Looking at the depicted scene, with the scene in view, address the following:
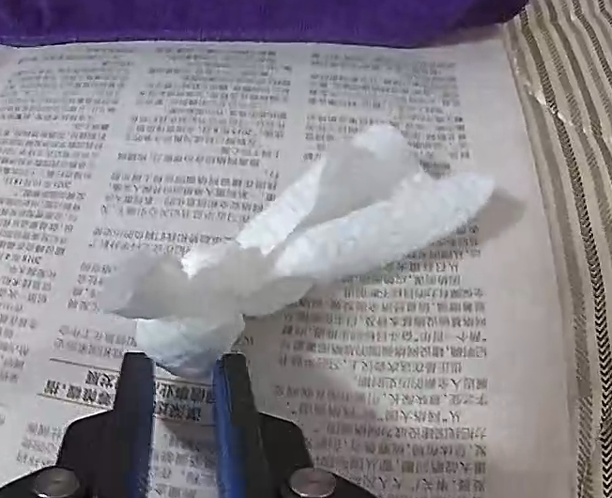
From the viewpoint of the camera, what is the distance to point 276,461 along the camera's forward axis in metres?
0.088

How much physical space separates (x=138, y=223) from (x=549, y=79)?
156 mm

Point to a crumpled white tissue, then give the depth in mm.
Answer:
(303,250), 146 mm

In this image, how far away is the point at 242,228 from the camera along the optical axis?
0.522 feet

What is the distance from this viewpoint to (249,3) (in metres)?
0.186

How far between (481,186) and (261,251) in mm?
65

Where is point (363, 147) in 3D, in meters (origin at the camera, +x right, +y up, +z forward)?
(0.017, 0.028, 0.162)

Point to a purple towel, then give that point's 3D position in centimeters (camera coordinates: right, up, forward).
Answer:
(132, 8), at (-6.0, 8.8, 19.0)

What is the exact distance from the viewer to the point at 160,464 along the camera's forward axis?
123mm

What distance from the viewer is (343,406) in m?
0.133

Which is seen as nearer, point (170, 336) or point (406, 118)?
point (170, 336)

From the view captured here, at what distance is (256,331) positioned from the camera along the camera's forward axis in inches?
5.60

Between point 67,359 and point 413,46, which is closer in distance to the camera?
point 67,359

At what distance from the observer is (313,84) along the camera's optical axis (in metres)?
0.190

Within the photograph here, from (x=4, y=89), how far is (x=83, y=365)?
0.391 feet

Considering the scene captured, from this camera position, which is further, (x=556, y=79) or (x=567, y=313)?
(x=556, y=79)

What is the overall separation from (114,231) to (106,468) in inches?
3.64

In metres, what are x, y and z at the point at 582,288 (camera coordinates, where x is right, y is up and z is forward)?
(0.080, -0.012, 0.151)

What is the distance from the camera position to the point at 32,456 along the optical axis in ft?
0.397
